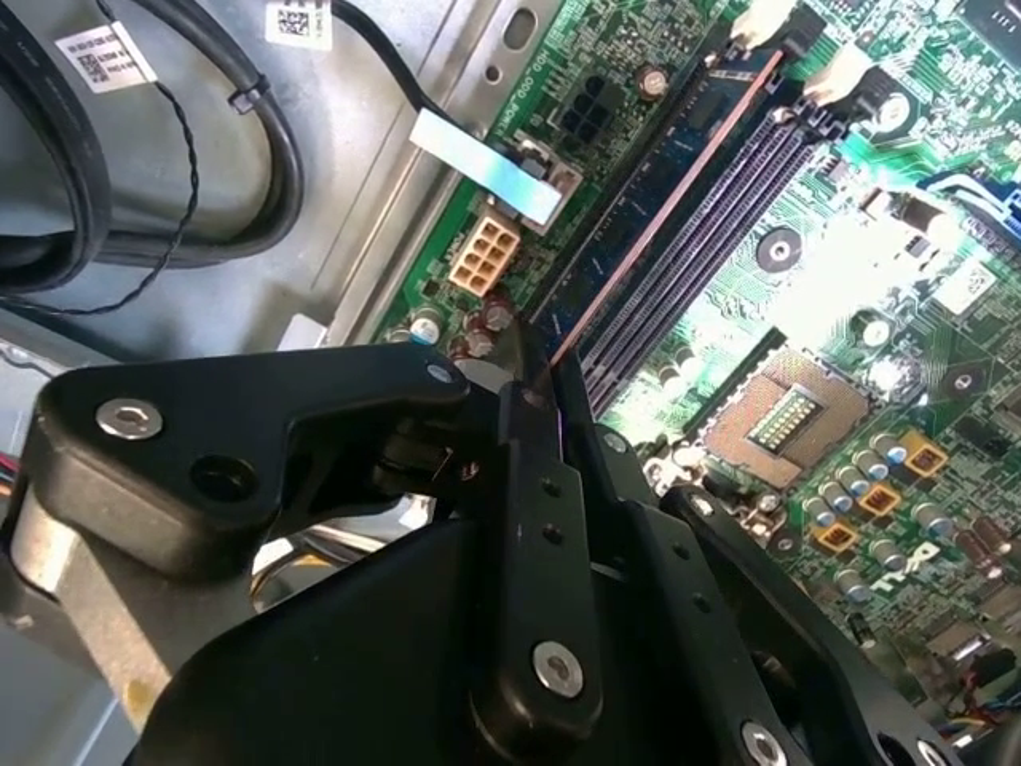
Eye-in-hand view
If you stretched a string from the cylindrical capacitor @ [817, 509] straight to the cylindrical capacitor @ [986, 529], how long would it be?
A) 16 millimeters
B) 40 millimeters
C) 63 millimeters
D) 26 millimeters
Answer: C
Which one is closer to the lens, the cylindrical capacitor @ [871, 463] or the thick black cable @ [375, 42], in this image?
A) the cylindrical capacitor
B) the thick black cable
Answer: B
